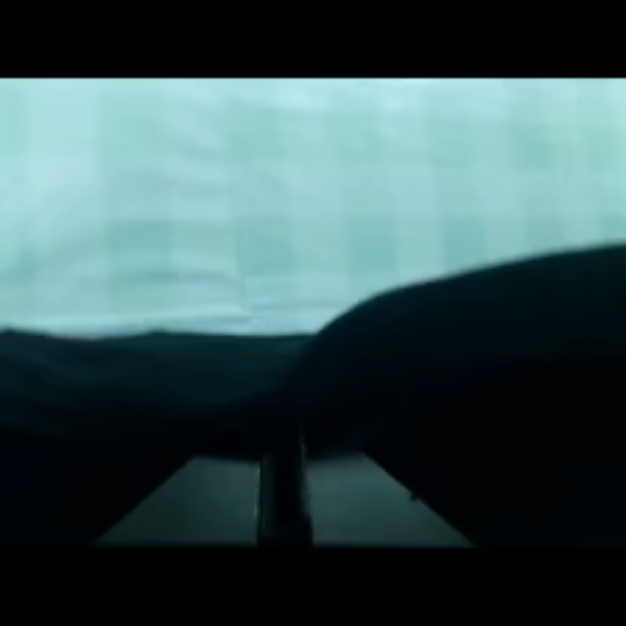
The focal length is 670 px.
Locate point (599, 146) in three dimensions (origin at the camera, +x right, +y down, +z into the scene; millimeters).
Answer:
(251, -145, 548)

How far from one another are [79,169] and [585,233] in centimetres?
38.4

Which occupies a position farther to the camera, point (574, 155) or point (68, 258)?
point (574, 155)

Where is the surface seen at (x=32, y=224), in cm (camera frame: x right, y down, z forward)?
(-14.4, -5.5, 37.2)

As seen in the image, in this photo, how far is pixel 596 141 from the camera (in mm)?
548

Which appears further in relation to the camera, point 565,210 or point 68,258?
point 565,210

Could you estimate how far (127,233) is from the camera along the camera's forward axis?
392 millimetres

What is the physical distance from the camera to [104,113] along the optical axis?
1.310ft

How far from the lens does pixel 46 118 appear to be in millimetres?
385

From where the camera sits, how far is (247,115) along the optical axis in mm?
435

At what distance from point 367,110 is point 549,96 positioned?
0.553ft

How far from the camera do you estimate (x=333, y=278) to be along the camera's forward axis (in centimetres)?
44.1

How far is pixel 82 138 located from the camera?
0.39m

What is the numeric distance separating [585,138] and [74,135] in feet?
1.30

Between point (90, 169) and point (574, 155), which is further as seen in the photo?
point (574, 155)

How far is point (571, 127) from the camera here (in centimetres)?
54.0

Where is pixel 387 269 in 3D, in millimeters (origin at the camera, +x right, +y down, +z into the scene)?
(65, -37, 458)

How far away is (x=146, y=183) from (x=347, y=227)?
135mm

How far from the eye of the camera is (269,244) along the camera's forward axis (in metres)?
0.43

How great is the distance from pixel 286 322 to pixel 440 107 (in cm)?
20.9

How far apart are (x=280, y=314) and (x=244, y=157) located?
103mm
